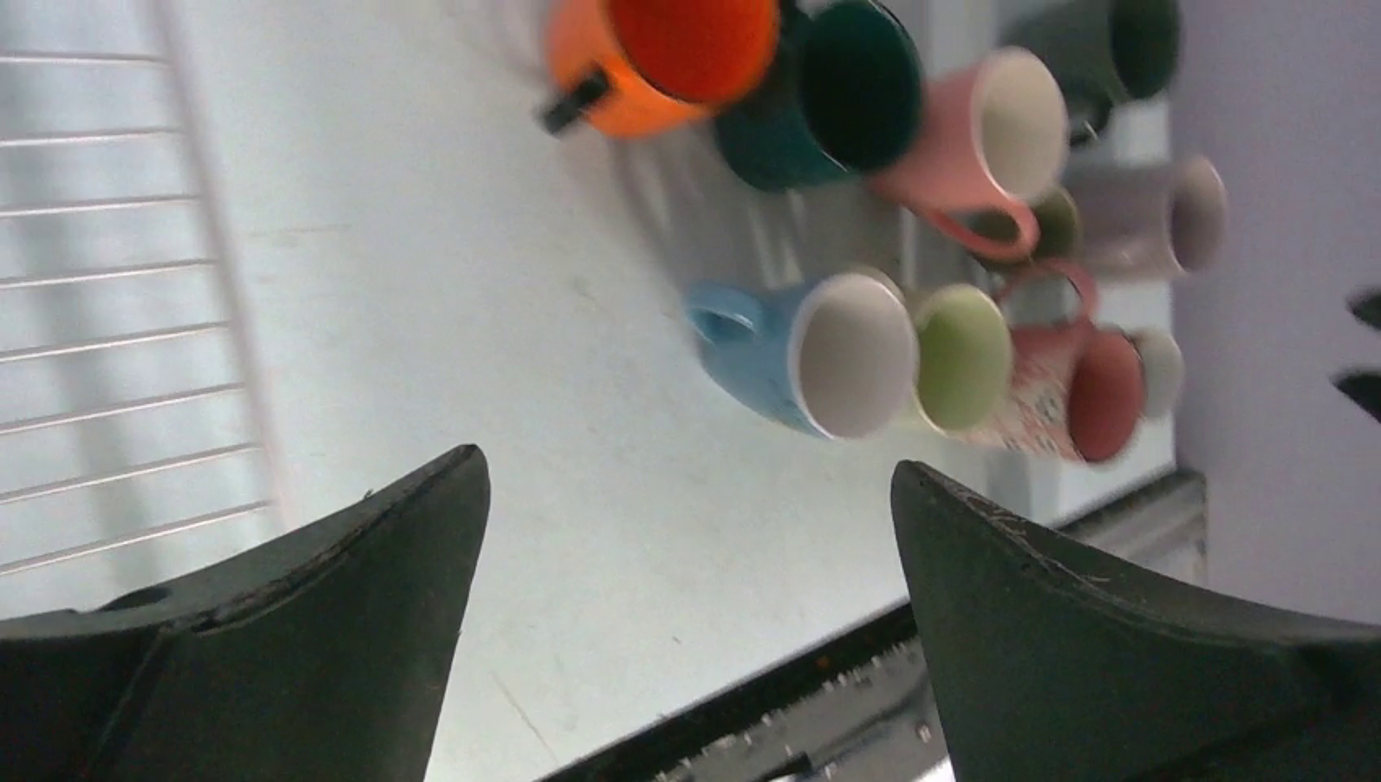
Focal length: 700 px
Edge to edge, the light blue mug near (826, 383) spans 7.1cm.
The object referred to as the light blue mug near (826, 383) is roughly 11.8cm long.
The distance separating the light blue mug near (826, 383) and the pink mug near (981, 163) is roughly 14.5cm.
